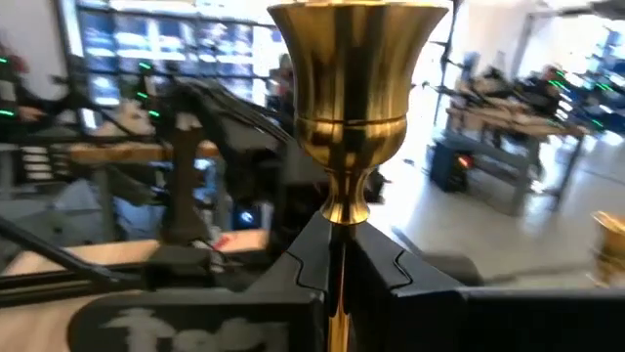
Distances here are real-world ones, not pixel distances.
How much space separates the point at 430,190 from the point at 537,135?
1.095m

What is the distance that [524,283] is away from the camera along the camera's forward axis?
2.027m

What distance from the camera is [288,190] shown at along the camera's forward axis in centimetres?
25.6

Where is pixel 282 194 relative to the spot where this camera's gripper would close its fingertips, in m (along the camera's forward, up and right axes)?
(0.150, 0.001, -0.034)

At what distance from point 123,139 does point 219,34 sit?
8.684 ft

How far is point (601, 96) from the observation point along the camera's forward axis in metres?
3.116

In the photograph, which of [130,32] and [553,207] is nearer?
[553,207]

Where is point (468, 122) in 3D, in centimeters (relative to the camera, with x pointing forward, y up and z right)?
(351.9, 55.7, 176.3)

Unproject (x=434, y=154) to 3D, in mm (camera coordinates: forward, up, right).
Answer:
(3543, 197, 1385)

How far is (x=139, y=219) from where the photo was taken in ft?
6.501

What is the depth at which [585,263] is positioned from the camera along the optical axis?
2258 millimetres

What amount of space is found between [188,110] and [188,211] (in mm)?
247

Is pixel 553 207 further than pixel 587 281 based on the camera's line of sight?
Yes

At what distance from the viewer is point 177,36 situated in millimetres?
3623

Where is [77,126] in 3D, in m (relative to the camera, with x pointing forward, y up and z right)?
(1.599, 0.234, -1.192)

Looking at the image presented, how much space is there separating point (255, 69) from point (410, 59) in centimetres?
426.5

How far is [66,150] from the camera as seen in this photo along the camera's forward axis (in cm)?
150.5

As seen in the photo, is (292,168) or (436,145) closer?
(292,168)

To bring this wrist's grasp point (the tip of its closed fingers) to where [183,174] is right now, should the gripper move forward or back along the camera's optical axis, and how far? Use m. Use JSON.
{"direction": "forward", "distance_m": 0.437}

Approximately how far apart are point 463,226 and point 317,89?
2.953 m

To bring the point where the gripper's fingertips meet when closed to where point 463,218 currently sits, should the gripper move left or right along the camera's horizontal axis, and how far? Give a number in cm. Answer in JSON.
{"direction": "right", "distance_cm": 135.3}

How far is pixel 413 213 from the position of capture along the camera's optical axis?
2863 mm

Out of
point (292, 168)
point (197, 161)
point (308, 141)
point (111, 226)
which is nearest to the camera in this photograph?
point (308, 141)

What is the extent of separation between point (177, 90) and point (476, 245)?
255.5 centimetres

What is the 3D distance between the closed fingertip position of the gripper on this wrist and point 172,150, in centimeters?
46.4

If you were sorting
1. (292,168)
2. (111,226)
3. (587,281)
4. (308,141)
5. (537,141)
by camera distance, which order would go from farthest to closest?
(537,141), (587,281), (111,226), (292,168), (308,141)

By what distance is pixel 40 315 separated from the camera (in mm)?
571
